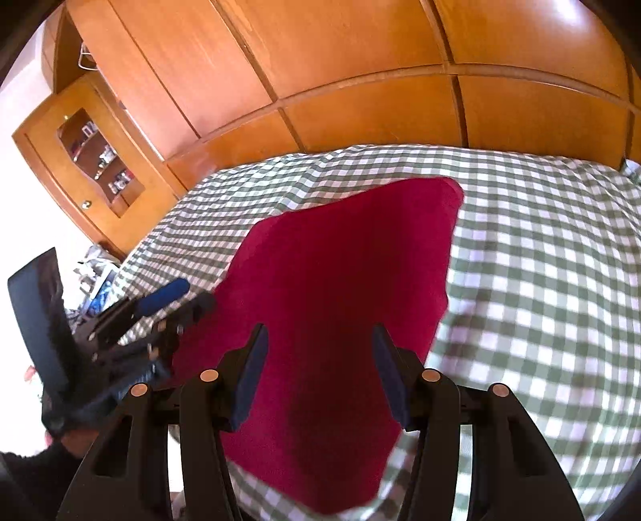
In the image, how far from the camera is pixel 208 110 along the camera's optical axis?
59.1 cm

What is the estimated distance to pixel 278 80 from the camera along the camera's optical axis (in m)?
0.440

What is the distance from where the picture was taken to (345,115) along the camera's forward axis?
46.3cm

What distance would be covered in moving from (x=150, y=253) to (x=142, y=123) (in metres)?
0.700

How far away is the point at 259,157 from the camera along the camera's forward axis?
688 millimetres

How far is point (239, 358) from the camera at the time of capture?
0.090 m

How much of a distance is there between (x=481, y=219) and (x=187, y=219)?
0.695 metres

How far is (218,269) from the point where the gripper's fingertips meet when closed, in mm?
331

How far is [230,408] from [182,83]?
86.5cm

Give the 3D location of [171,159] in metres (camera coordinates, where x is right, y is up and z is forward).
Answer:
(-0.695, 0.503, 0.921)

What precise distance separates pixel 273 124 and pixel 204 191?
286 mm

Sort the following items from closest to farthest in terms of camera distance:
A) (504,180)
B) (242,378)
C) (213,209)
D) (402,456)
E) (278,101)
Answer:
(242,378)
(402,456)
(504,180)
(278,101)
(213,209)

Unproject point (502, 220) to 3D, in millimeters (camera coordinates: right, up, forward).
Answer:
(213, 55, 228)

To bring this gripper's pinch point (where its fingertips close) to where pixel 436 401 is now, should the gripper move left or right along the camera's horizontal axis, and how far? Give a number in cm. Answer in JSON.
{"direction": "right", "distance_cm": 3.5}

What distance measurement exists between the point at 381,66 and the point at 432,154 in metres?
0.198

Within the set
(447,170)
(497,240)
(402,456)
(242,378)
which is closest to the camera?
(242,378)

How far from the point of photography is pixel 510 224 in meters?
0.220

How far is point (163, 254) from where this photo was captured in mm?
563

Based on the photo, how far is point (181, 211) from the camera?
0.647 meters

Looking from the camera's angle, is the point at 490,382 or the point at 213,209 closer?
the point at 490,382

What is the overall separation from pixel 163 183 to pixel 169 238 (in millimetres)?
2057

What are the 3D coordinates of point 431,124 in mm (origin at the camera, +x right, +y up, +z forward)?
(217, 279, 387)

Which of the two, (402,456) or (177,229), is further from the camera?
(177,229)

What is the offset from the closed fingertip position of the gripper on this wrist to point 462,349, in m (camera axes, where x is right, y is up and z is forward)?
(0.119, -0.033, 0.047)

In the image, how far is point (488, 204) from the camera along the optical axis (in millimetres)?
249

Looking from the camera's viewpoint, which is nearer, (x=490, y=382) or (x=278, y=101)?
(x=490, y=382)

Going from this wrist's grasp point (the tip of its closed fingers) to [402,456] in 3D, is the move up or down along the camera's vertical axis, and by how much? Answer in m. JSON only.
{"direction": "down", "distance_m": 0.112}
